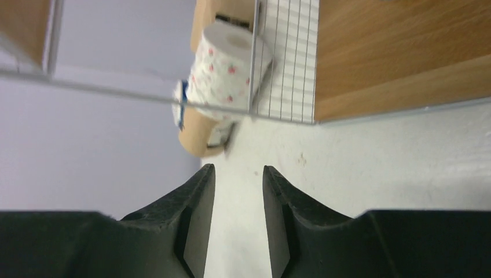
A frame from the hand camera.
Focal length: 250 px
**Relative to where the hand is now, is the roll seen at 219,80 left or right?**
Left

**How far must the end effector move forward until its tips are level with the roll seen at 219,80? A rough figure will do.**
8 in

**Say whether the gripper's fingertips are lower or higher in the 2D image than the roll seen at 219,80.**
Lower

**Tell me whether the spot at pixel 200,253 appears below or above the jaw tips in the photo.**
Below

